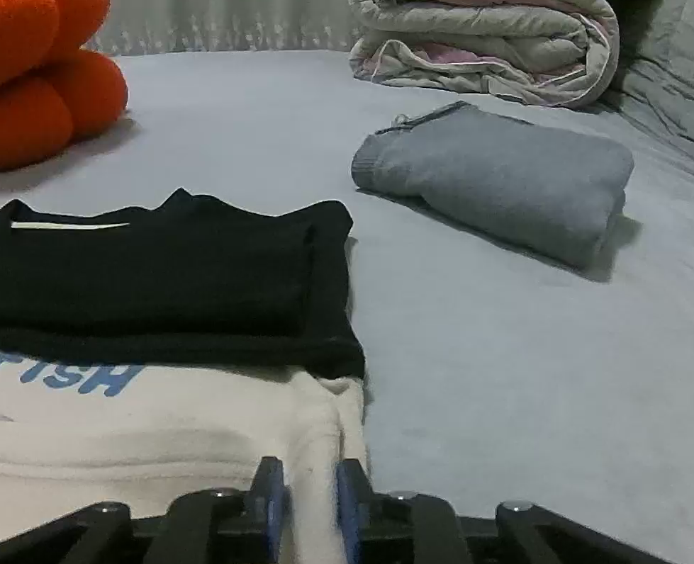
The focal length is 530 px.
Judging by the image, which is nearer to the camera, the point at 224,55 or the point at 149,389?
the point at 149,389

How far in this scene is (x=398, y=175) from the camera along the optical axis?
37.5 centimetres

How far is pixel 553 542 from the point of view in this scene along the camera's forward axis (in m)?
0.08

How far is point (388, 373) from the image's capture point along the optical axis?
223 mm

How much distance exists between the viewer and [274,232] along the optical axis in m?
0.29

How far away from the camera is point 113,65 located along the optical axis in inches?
22.41

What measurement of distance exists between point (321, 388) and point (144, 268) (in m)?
0.12

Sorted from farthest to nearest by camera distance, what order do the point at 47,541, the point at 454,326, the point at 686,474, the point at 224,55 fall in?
the point at 224,55
the point at 454,326
the point at 686,474
the point at 47,541

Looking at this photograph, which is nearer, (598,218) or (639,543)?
(639,543)

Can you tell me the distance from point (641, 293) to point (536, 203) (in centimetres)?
9.0

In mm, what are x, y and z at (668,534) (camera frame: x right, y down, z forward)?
(120, 87, 150)

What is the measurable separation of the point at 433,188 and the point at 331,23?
2023 mm

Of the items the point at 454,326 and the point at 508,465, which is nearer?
the point at 508,465

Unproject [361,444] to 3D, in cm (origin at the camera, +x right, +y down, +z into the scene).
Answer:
(0.5, 5.4, 17.2)

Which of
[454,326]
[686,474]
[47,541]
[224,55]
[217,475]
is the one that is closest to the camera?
[47,541]

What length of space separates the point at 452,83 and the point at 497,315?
0.69m

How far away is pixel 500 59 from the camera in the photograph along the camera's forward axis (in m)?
0.85

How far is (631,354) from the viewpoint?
246 mm

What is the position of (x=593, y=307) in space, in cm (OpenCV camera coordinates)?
(14.3, 1.1, 28.3)

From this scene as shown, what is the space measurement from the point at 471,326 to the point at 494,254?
8.9 cm

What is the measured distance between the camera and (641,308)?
28.5 centimetres

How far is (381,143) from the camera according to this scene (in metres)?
0.40

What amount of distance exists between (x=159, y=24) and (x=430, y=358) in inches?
91.93
